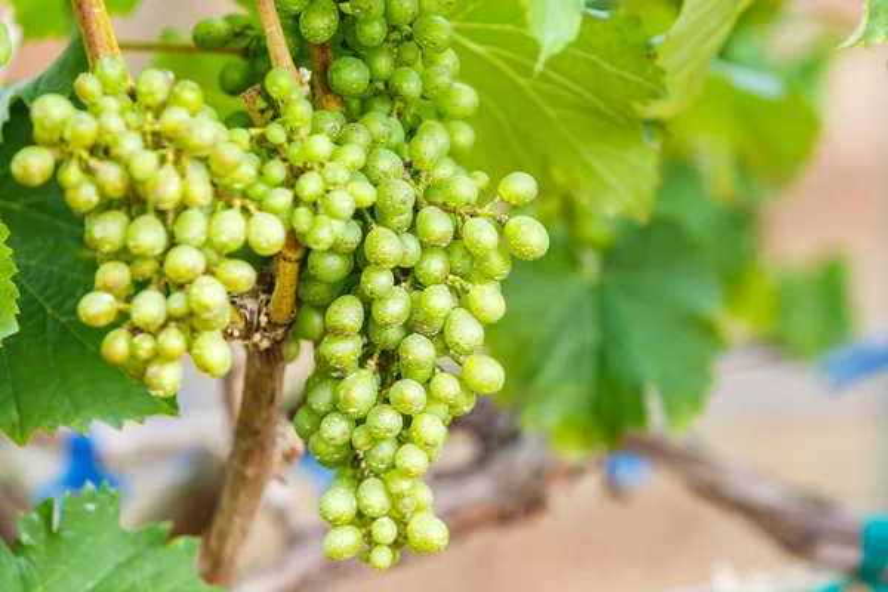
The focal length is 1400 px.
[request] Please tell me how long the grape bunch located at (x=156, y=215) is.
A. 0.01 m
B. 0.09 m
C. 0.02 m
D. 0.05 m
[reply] B. 0.09 m
